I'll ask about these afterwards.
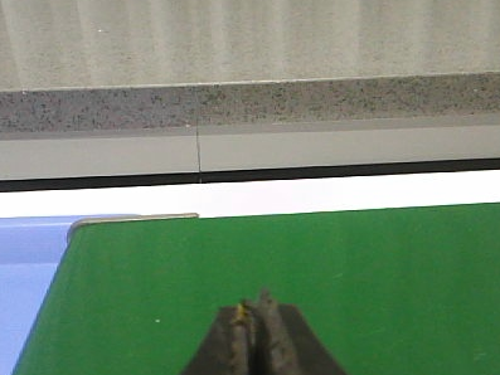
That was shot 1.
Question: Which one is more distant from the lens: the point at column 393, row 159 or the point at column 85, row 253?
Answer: The point at column 393, row 159

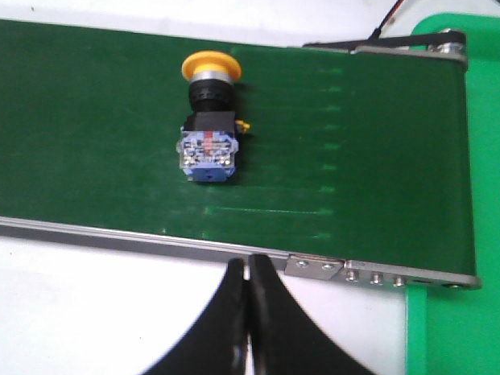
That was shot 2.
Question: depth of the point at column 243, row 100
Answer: 27.8 centimetres

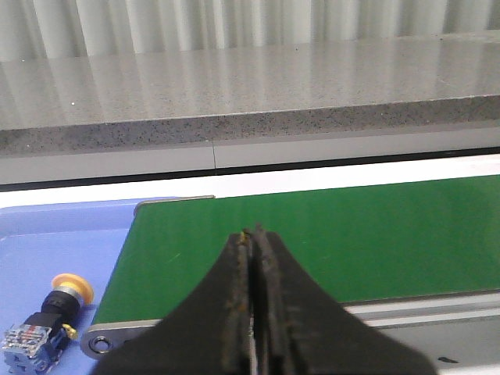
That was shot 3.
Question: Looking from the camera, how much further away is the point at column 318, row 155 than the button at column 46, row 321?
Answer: 28.0 centimetres

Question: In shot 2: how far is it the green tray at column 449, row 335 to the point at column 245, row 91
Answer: 22.6 centimetres

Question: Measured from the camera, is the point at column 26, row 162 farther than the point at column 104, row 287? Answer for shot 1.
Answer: Yes

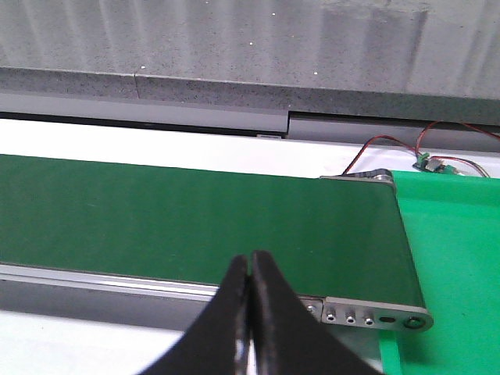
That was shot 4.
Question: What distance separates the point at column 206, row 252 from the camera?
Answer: 33.7 centimetres

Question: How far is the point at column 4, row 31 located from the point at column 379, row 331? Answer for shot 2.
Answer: 35.7 centimetres

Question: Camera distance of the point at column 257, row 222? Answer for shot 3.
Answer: 33.7 centimetres

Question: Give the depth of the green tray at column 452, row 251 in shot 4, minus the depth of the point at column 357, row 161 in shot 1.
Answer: -15.4 centimetres

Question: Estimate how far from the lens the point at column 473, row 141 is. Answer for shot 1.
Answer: 57.3 centimetres

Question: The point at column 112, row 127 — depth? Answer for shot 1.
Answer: 54.4 centimetres

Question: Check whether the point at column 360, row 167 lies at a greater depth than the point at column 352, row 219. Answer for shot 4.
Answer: Yes

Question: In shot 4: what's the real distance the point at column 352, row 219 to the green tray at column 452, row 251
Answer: 14.1 centimetres

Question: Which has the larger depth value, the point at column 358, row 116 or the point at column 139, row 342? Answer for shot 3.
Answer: The point at column 358, row 116

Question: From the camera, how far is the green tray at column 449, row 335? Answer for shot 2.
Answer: 28.9 centimetres

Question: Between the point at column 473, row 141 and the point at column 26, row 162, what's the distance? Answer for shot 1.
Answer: 40.8 centimetres

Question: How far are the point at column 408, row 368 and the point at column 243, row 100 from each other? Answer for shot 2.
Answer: 20.7 centimetres

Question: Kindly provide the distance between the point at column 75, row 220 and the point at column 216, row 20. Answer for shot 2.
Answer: 23.9 centimetres

